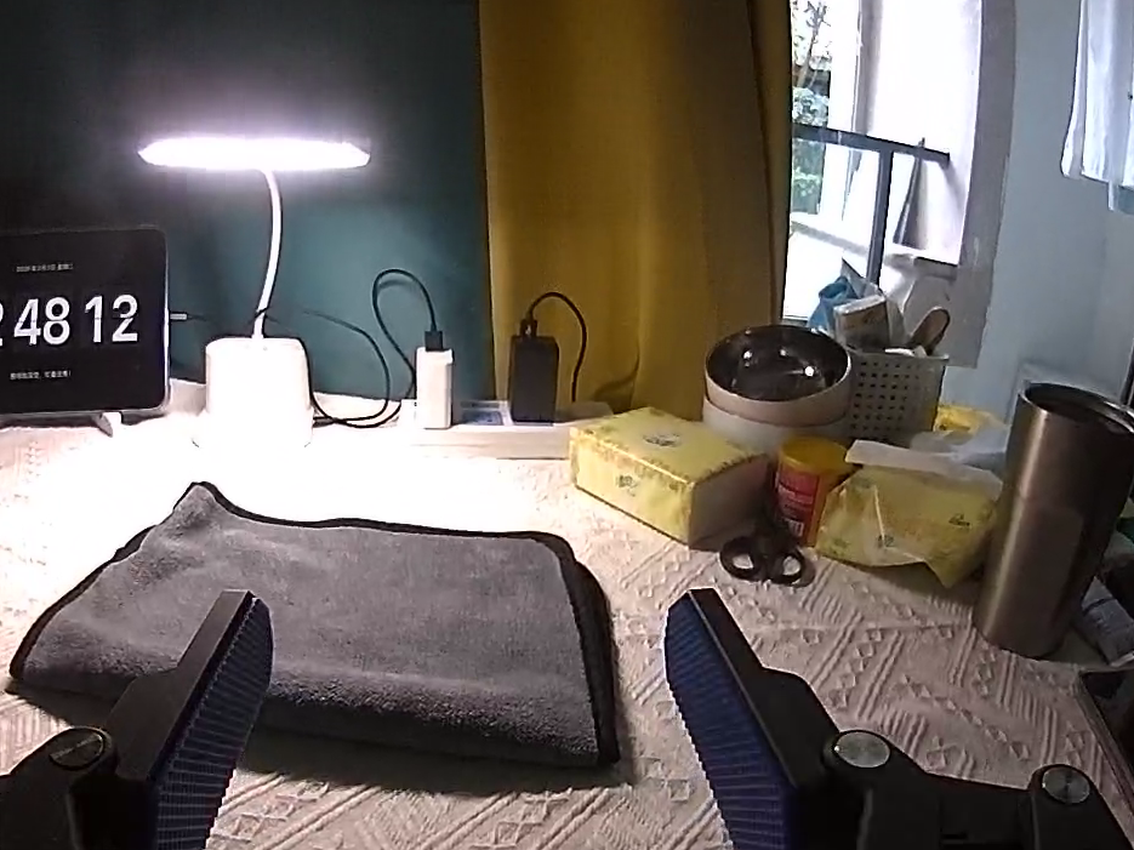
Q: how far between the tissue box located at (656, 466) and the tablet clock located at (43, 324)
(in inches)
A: I get 21.9in.
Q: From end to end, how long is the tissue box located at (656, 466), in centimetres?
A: around 14.9cm
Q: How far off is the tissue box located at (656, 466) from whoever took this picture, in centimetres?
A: That's 50.3cm.
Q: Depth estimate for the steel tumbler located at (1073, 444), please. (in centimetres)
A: It's roughly 30.9cm from the lens.
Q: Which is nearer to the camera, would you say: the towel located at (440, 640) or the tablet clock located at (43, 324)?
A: The towel is closer to the camera.
